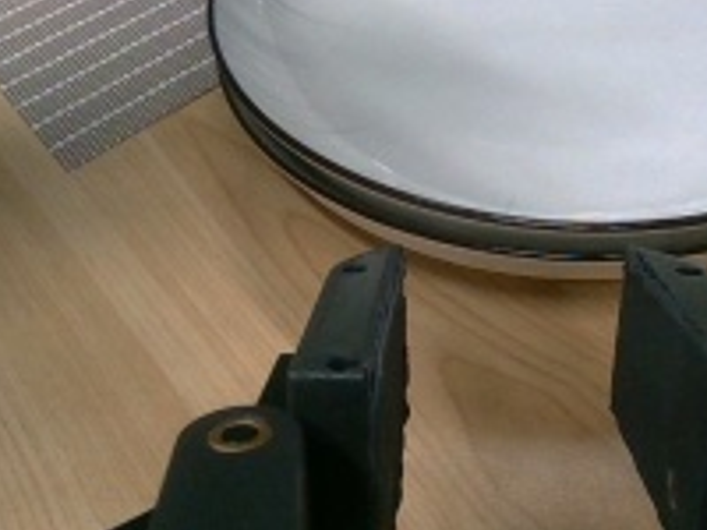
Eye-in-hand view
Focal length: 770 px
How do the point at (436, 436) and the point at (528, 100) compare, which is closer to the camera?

The point at (436, 436)

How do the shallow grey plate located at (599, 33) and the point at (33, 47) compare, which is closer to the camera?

The shallow grey plate located at (599, 33)

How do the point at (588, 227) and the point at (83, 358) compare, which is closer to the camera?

The point at (588, 227)

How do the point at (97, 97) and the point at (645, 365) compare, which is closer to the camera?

The point at (645, 365)

